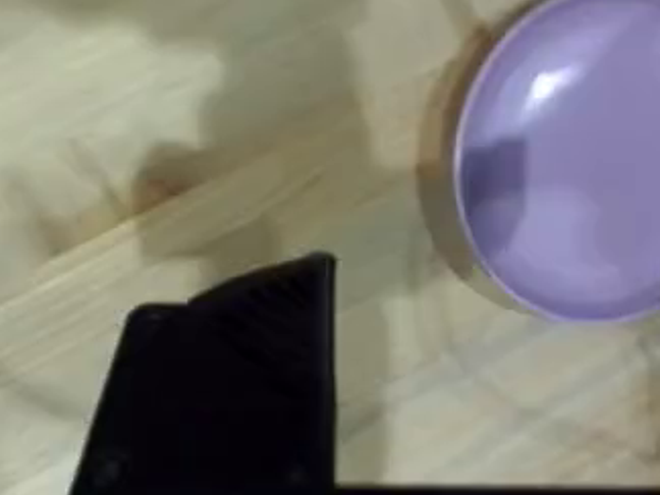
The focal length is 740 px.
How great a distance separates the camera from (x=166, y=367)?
14.6 centimetres

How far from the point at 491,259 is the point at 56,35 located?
0.773 feet

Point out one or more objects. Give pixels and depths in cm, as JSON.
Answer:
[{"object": "plate", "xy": [610, 149], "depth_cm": 39.6}]

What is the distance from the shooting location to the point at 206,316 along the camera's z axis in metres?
0.158

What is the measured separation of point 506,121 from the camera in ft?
1.245

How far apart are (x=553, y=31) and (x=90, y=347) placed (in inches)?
10.84

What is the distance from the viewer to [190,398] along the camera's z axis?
0.457 ft

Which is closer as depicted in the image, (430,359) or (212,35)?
(212,35)

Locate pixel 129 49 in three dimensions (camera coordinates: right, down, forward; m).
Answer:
(-0.091, -0.090, 0.335)

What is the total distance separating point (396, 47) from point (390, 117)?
0.034 metres

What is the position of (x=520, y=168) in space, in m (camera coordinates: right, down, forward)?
(0.100, -0.042, 0.388)

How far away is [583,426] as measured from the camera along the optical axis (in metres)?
0.431

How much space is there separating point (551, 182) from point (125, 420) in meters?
0.308

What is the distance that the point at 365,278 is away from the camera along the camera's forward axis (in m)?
0.382

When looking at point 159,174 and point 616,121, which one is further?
point 616,121

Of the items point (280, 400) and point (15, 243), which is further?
point (15, 243)

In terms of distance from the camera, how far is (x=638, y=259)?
1.359 ft

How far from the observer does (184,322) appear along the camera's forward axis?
0.511 ft
